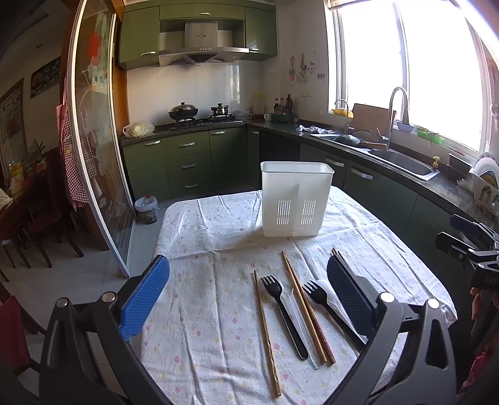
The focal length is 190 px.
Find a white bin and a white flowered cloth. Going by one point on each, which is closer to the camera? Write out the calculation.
White bin: at (295, 189), depth ≈ 36.1 cm
White flowered cloth: at (203, 349), depth ≈ 20.6 cm
Depths: 20.6 < 36.1
Closer: white flowered cloth
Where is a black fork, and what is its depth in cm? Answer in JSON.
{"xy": [271, 284], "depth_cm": 29.9}
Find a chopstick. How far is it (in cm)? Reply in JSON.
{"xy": [260, 305], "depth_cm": 27.3}
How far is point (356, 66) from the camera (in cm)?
112.0
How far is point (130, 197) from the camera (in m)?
1.68
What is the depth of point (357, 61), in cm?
108.9
